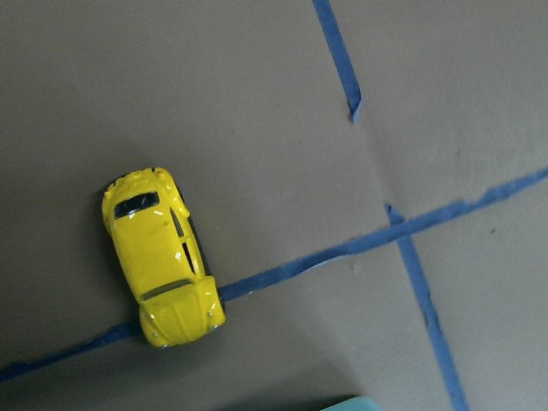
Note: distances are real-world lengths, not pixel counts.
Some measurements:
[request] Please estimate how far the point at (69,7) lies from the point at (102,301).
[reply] Approx. 18.4 cm.
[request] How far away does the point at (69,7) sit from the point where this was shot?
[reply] Approx. 27.9 cm.
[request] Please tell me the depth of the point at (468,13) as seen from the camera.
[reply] Approx. 29.6 cm.
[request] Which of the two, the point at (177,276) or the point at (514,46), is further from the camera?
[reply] The point at (514,46).
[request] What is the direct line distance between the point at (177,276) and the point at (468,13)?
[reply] Approx. 24.7 cm.
